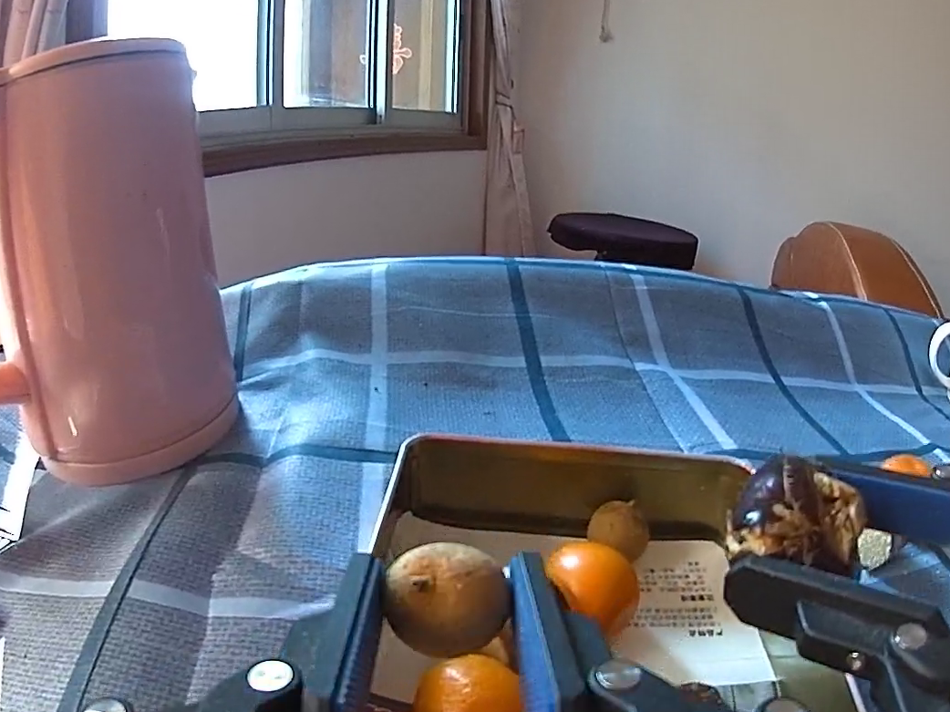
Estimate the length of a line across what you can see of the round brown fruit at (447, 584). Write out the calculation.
Physical size ≈ 2.4 cm
Endpoints: (447, 543), (447, 656)
Apparent size = 656 - 543 = 113 px
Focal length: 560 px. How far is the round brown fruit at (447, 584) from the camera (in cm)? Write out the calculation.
Depth = focal length · physical size / apparent size = 560 · 2.4 / 113 = 11.9 cm
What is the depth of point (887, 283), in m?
1.061
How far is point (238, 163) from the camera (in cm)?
111.3
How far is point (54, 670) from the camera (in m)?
0.156
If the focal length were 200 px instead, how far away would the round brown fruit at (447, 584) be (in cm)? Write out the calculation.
Depth = focal length · physical size / apparent size = 200 · 2.4 / 113 = 4.2 cm
